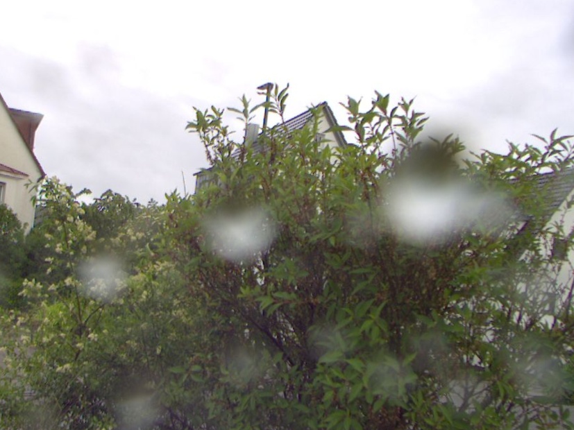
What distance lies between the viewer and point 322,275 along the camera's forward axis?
2396mm

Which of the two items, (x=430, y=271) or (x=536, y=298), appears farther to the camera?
(x=536, y=298)

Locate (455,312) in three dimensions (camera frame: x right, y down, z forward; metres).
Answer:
(0.50, 0.29, 2.18)

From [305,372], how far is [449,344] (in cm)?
59

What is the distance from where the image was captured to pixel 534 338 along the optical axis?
2.56 metres

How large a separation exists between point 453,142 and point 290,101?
560 millimetres

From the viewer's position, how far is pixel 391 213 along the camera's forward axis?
2.10m

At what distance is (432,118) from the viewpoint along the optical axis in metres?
2.35

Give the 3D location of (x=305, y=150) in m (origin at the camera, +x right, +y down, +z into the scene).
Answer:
(0.06, -0.22, 2.58)

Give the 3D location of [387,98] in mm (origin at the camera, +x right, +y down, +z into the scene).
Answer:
(297, -342, 2257)

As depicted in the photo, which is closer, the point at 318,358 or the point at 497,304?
the point at 497,304

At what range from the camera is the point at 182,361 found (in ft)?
8.81

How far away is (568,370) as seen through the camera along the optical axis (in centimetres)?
239

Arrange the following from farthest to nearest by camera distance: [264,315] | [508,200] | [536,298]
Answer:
[536,298] → [508,200] → [264,315]

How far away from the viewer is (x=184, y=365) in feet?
9.00

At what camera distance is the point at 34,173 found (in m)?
27.3

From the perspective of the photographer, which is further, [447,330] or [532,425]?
[532,425]

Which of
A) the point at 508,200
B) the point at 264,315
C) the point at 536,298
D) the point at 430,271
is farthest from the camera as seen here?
the point at 536,298

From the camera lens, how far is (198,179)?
119ft

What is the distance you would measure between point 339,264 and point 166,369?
1.12 m

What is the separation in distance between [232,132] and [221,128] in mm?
78

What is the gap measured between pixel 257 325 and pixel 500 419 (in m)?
0.86

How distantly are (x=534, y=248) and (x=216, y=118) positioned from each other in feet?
4.18
